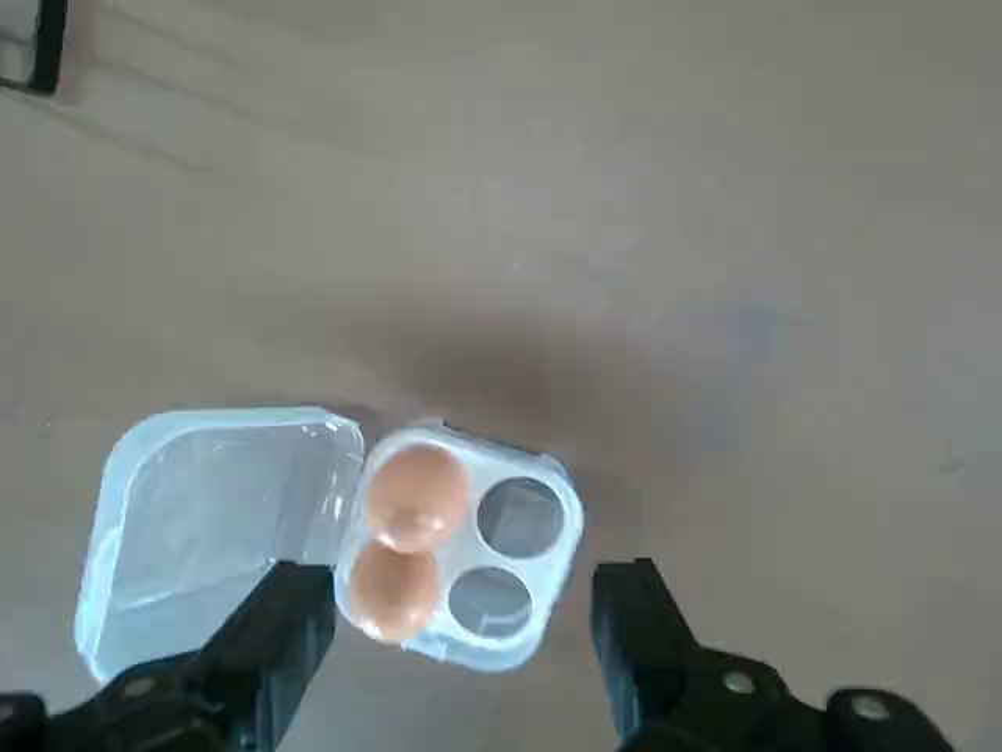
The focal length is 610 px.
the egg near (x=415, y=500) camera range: 25.5 cm
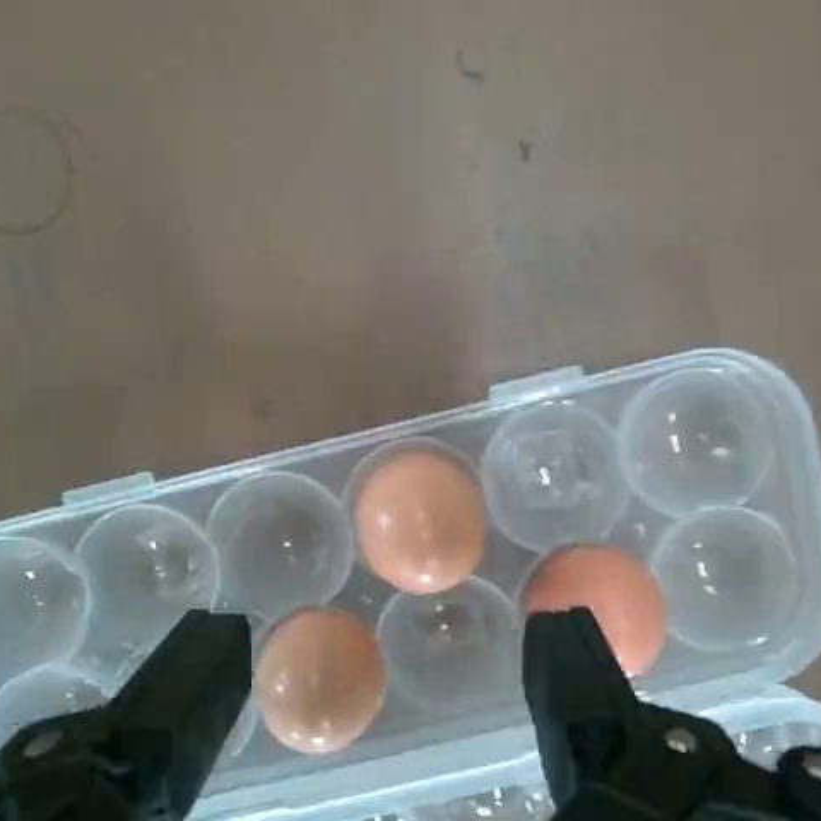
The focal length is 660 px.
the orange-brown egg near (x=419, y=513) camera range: 20.2 cm
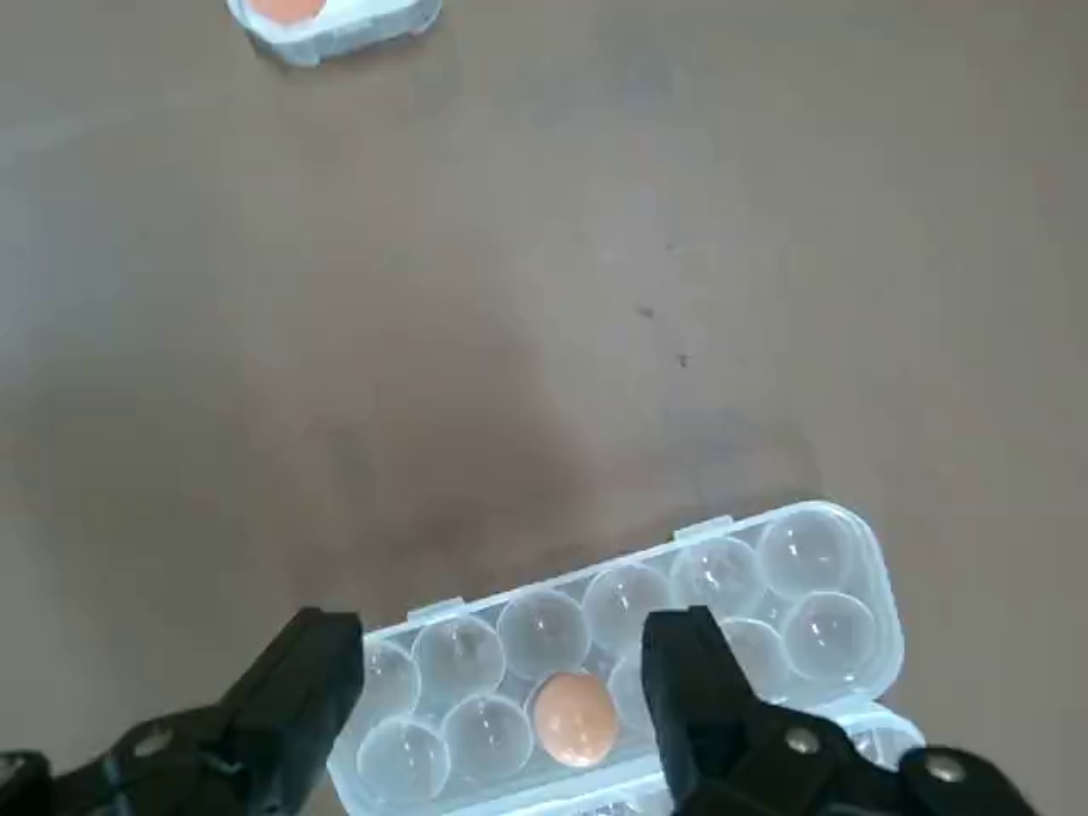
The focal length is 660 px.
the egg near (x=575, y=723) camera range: 33.0 cm
